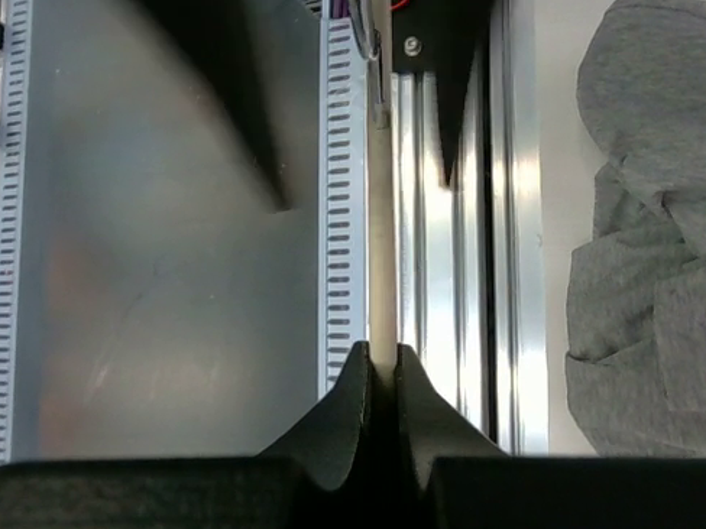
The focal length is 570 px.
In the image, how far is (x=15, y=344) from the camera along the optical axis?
0.579 metres

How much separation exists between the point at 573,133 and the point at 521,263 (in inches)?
3.87

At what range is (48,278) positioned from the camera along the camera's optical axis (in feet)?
1.871

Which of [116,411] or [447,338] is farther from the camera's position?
[116,411]

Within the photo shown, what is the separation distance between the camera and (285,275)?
1.528 ft

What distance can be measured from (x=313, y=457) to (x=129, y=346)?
49.0 cm

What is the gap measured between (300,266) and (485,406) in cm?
18.1

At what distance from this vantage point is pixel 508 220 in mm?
403

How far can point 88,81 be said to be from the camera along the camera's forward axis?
574 mm

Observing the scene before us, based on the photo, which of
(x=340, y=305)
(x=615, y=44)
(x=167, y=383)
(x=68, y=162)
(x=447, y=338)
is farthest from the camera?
(x=68, y=162)

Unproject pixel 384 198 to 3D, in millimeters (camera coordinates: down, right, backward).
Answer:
(-15, 7, -129)

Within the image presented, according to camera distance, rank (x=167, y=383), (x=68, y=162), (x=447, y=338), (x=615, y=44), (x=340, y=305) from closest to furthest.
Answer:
(x=615, y=44) < (x=447, y=338) < (x=340, y=305) < (x=167, y=383) < (x=68, y=162)

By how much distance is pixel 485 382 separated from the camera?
39.6cm

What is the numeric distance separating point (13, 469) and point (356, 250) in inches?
16.09

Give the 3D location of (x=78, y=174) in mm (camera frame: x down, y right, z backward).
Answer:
(-87, -265, -567)

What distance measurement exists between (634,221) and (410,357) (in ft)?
0.904

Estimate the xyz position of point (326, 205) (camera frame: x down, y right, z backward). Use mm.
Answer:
(-46, -21, -457)

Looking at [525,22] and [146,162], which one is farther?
[146,162]

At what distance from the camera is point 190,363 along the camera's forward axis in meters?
0.495

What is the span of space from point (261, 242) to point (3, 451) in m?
0.349

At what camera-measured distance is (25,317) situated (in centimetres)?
57.8

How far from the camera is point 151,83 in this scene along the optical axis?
1.780 feet

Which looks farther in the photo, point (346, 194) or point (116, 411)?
point (116, 411)
